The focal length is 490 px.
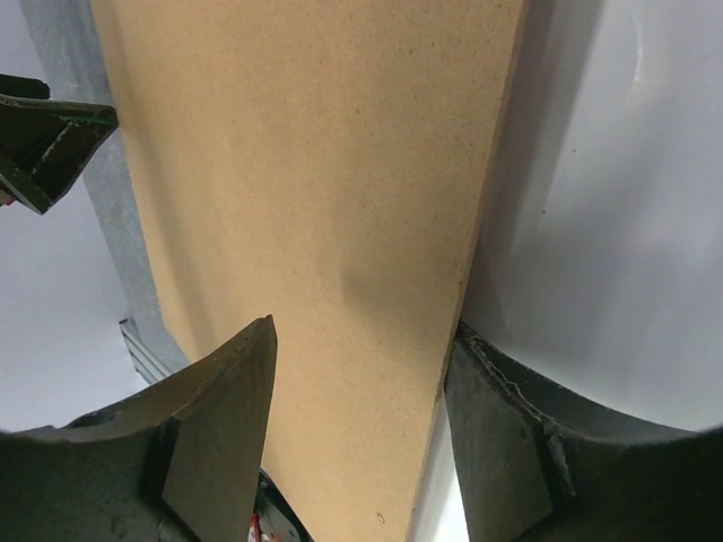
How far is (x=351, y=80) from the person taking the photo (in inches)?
5.59

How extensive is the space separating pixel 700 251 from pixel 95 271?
0.643 metres

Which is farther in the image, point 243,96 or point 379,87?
point 243,96

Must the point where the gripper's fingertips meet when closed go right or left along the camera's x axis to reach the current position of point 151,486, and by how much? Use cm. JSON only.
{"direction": "left", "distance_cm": 2.5}

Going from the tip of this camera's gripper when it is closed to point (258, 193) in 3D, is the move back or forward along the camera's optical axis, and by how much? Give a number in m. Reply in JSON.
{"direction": "forward", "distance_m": 0.060}

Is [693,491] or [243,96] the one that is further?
[243,96]

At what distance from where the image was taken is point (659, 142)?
0.096 m

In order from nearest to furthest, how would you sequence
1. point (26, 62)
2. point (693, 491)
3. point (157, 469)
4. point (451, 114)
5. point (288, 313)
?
point (693, 491) < point (157, 469) < point (451, 114) < point (288, 313) < point (26, 62)

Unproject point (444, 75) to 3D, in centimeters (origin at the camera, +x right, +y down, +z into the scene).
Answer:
(2.0, -4.7, 11.7)

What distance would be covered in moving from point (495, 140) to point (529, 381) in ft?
0.182

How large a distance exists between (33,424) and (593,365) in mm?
685

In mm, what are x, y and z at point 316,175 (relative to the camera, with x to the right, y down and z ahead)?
(-16, -33, 171)

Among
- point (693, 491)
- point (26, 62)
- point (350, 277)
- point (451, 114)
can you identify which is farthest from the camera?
point (26, 62)

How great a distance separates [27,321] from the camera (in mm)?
567

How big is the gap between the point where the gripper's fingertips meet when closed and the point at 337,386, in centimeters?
7.2

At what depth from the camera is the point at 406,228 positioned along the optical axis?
14.5 centimetres

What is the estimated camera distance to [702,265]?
0.099 m

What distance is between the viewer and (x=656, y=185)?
0.099 meters

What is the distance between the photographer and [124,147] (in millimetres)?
342

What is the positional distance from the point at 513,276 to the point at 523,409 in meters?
0.061

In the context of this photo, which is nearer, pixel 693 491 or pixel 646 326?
pixel 693 491

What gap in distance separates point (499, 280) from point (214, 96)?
149 millimetres

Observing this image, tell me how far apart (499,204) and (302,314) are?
4.46 inches

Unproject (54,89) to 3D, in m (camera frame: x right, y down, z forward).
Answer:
(-0.278, -0.164, 0.440)

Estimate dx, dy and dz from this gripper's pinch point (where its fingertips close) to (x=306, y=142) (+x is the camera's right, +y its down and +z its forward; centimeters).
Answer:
(-1.7, -6.2, 2.0)

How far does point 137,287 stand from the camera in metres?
0.483

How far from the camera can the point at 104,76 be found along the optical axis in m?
0.328
